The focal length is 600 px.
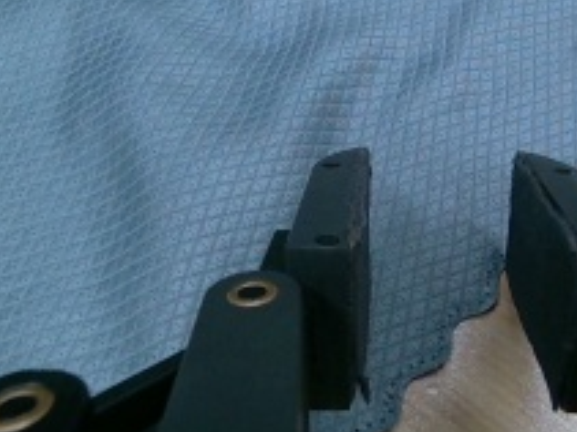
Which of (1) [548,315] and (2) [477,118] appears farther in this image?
(2) [477,118]

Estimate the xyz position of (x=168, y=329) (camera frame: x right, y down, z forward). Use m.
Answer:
(-0.019, 0.019, 0.106)

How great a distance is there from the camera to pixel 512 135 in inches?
4.72

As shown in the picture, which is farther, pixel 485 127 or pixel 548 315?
pixel 485 127

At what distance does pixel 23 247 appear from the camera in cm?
11.9

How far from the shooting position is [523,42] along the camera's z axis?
13.1 cm

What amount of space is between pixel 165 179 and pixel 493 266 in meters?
0.065

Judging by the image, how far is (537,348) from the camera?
0.255ft

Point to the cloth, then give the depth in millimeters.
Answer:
(91, 61), 136 millimeters

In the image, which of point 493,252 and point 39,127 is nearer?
point 493,252

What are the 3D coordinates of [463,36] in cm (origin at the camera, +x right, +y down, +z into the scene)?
(4.1, -4.2, 13.4)

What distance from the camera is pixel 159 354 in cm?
10.1

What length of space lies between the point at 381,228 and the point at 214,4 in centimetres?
7.0

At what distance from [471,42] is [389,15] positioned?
2.1 cm

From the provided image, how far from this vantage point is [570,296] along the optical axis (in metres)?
0.067

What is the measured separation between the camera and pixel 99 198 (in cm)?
12.0

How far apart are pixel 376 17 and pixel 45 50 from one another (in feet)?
0.244

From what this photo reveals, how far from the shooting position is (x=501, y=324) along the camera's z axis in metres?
0.102
